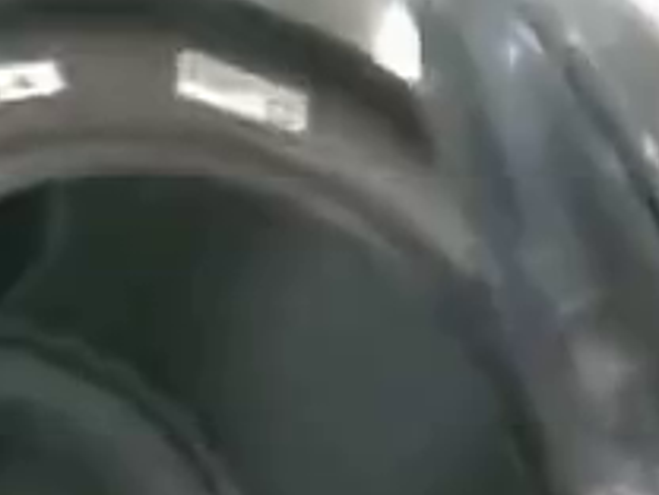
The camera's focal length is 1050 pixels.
From the viewpoint of this shot, is the surface at x=201, y=201 under 30 centimetres away?
(a) Yes
(b) No
Answer: b
How much distance separates the camera from the surface at x=312, y=46?
(a) 28.6 centimetres
(b) 14.1 centimetres
(c) 58.2 centimetres
Answer: c
Find the distance between the surface at x=251, y=239 and the camera.
(a) 55.9 centimetres
(b) 90.8 centimetres
Answer: a
Under 100 centimetres from the camera, the surface at x=318, y=42?
(a) No
(b) Yes
Answer: b
Measure the straight-line distance from the surface at x=312, y=46 to the surface at x=251, y=239.
(a) 48.1 centimetres
(b) 11.2 centimetres
(c) 23.3 centimetres
(d) 5.4 centimetres
Answer: b
